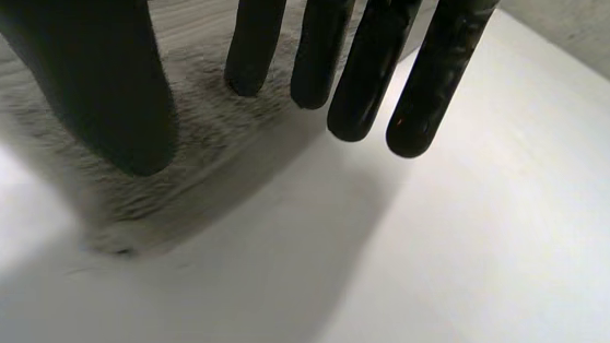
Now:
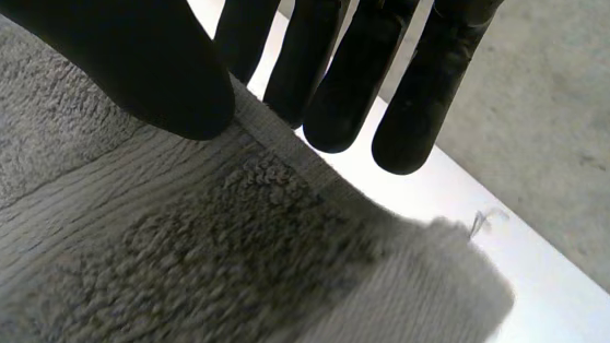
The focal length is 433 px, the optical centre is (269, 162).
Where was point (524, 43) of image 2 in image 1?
out of view
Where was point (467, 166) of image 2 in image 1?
[511, 10]
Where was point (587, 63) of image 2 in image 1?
out of view
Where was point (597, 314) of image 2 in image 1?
out of view
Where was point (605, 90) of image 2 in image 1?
out of view
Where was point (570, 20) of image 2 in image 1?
out of view
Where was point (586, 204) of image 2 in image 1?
out of view
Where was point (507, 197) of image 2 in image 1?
[557, 36]
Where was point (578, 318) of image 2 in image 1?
out of view
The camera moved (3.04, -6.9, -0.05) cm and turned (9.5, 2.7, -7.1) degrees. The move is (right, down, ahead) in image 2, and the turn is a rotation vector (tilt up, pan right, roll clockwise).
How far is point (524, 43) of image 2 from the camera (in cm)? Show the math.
Match in image 1: out of view, so can't triangulate
Depth by eye: about 52.9 cm
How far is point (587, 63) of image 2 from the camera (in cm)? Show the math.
Match in image 1: out of view, so can't triangulate
Depth by eye: about 49.9 cm
